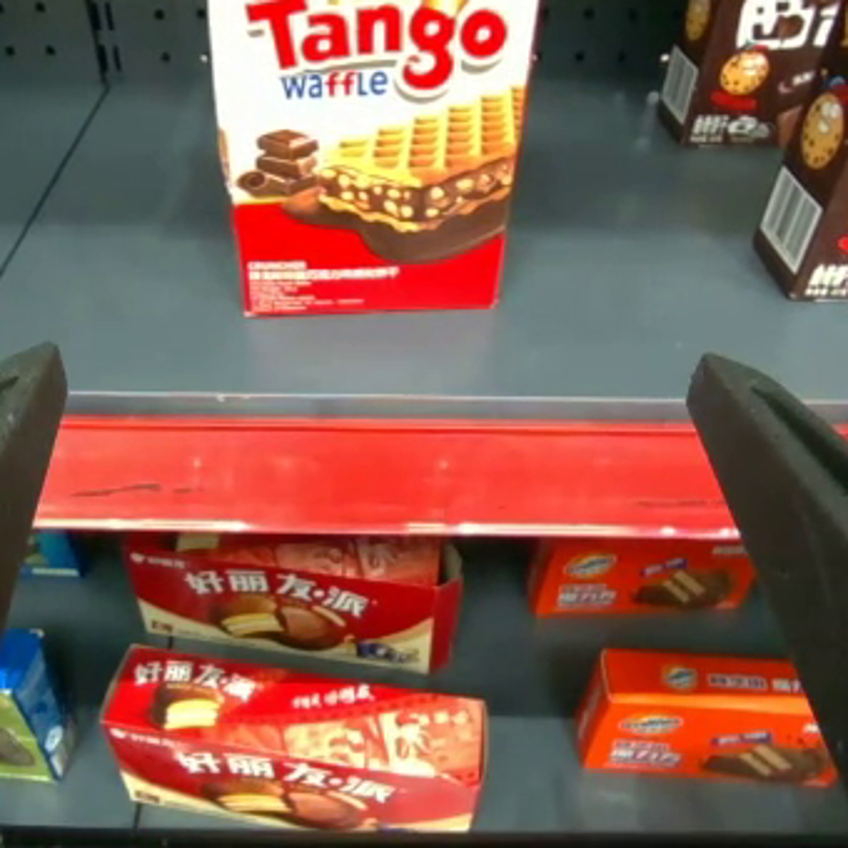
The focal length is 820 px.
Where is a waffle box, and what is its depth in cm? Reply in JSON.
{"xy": [375, 113], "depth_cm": 28.7}
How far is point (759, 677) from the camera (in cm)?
55.1
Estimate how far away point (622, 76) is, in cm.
51.7
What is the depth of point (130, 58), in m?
0.499
